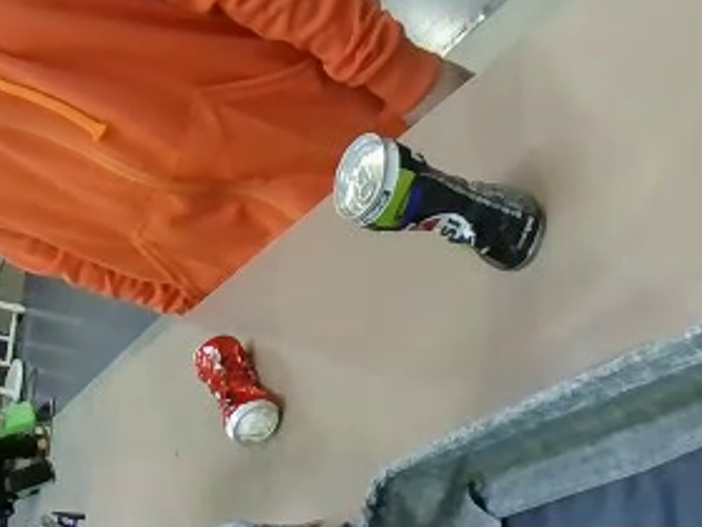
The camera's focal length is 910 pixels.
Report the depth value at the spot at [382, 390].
Approx. 69.1 cm.
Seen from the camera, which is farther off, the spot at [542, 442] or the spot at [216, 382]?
The spot at [216, 382].
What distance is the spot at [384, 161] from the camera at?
Approx. 52.9 cm.
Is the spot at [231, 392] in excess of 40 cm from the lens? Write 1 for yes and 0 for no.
1
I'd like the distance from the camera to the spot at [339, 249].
Approx. 79.6 cm.
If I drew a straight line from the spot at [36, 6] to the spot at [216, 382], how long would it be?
Approx. 40.2 cm.
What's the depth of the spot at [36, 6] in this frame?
Approx. 79.8 cm.
